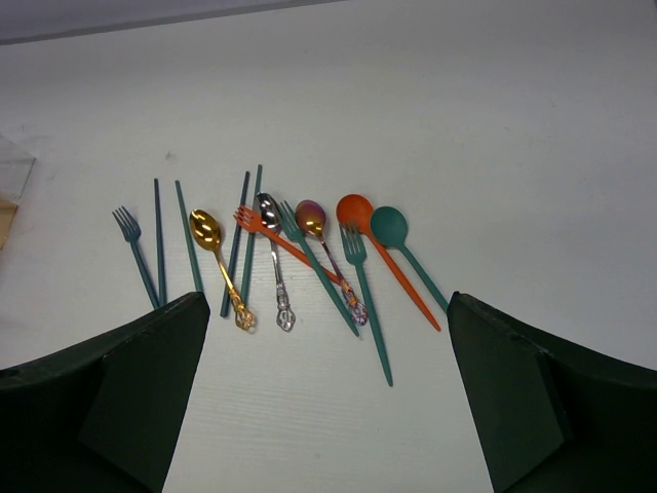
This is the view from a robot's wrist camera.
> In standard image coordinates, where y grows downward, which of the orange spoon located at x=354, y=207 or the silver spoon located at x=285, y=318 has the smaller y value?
The orange spoon.
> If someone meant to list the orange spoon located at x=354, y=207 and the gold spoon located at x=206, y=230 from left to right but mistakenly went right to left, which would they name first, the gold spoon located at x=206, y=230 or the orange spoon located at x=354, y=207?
The orange spoon.
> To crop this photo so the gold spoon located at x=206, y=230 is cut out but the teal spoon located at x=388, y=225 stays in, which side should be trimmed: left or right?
Left.
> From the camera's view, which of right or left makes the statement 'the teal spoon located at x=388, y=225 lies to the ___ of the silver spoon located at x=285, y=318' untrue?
Left.
